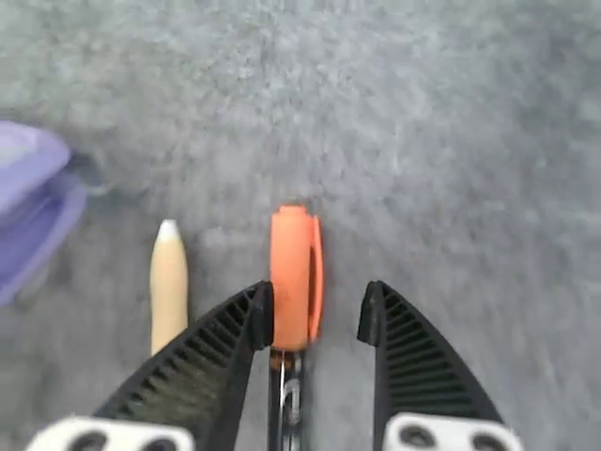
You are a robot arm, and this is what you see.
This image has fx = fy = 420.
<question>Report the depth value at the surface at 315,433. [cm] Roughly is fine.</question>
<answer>About 14 centimetres.</answer>
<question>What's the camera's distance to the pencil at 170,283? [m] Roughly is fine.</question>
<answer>About 0.13 metres.</answer>
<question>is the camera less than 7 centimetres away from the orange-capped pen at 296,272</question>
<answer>Nope.</answer>
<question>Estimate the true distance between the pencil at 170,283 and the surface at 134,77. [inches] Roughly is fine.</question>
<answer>About 3 inches.</answer>
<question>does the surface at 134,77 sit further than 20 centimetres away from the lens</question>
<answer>Nope.</answer>
